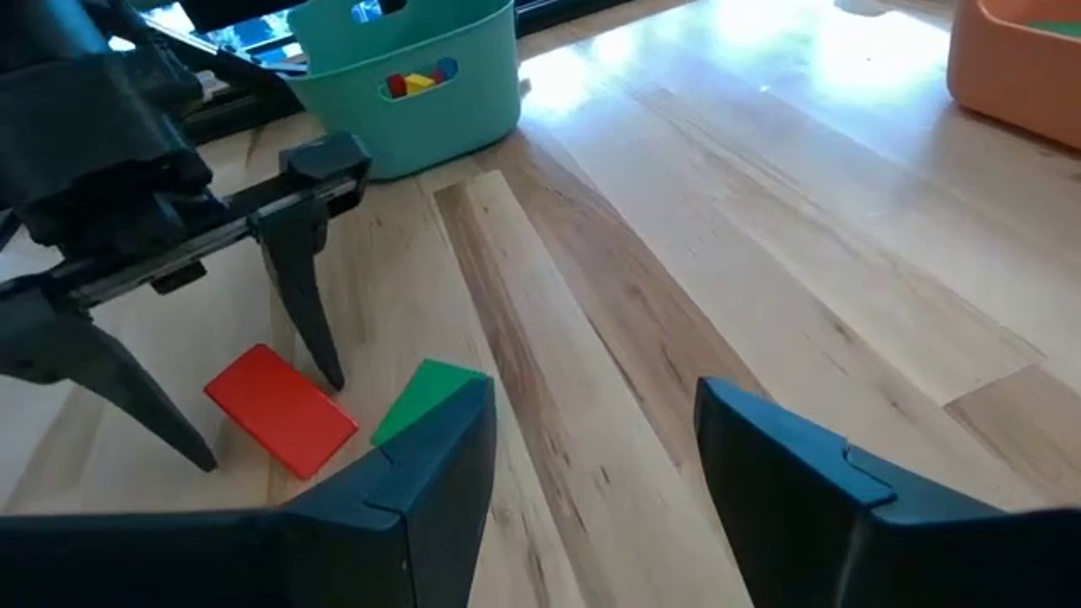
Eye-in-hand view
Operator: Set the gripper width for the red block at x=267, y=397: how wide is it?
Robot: 2.8 centimeters.
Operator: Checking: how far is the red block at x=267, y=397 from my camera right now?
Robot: 22.0 centimeters.
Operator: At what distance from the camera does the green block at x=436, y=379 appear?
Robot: 23.0 centimeters.
